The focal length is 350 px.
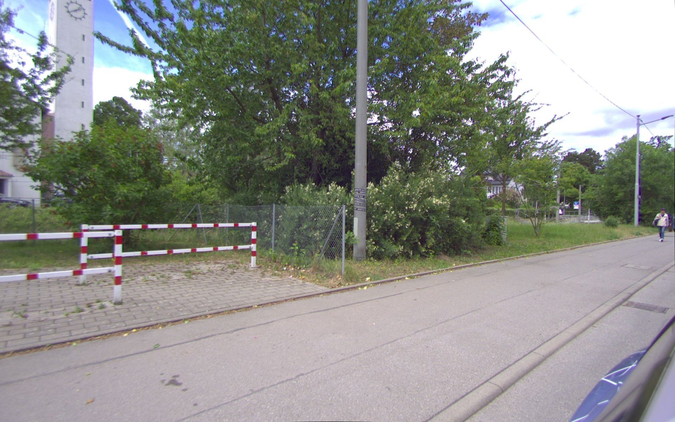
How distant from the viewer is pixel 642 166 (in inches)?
1070

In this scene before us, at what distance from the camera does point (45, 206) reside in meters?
8.02

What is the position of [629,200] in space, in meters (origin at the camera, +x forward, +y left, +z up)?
(31.41, -26.69, 0.58)

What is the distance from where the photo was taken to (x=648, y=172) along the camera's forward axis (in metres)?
28.2

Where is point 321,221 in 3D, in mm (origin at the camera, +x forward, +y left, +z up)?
(8208, 278, -319)

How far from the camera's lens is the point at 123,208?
890 cm

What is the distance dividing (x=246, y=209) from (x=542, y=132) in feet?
52.4

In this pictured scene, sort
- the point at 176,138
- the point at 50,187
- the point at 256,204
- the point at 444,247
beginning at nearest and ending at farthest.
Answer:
1. the point at 50,187
2. the point at 444,247
3. the point at 256,204
4. the point at 176,138

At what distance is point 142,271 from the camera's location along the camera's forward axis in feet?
21.6

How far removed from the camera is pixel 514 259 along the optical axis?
33.0ft

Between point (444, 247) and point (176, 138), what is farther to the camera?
point (176, 138)

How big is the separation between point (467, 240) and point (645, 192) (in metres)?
28.8

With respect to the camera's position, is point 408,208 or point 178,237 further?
point 178,237

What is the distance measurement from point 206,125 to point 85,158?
5.82 m

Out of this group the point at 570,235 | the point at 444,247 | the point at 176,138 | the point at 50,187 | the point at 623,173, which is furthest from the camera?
the point at 176,138

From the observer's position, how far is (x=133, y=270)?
6.56 metres

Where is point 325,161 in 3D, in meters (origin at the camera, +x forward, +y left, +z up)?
(11.95, 0.26, 1.49)

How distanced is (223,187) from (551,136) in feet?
53.2

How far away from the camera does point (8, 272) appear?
6.29 meters

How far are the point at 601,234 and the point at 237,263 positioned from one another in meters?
18.6

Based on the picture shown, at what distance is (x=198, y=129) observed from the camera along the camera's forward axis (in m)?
13.4

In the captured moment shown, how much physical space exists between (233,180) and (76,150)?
219 inches

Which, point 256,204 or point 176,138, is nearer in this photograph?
point 256,204
